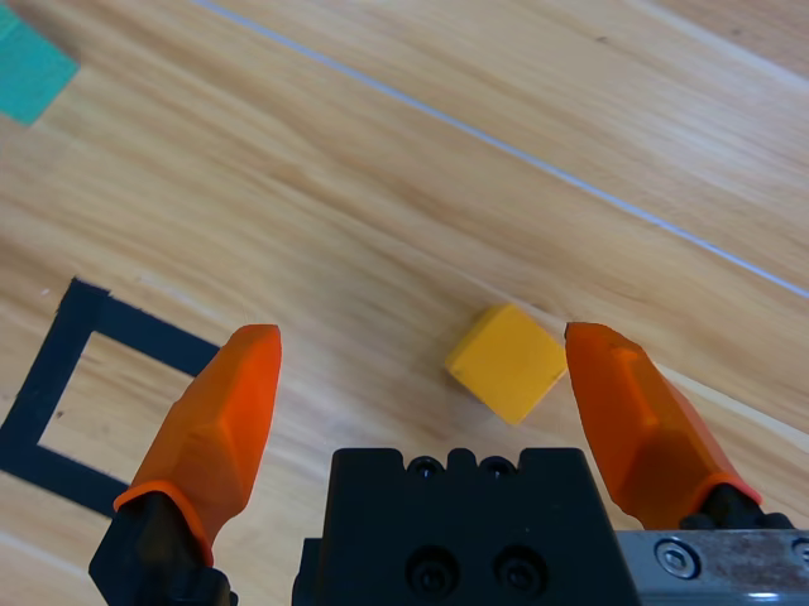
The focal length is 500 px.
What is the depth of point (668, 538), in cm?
7.6
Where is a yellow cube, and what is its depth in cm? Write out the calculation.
Pixel: (510, 362)
Edge pixels: (477, 397), (539, 327)
Span in the image = sqrt((539 - 477)**2 + (397 - 327)**2) = 94 px
Actual span ~ 4.0 cm
Depth = focal length * actual span / span in the image = 500 * 4.0 / 94 = 21.3 cm
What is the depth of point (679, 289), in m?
0.251
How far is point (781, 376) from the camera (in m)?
0.252
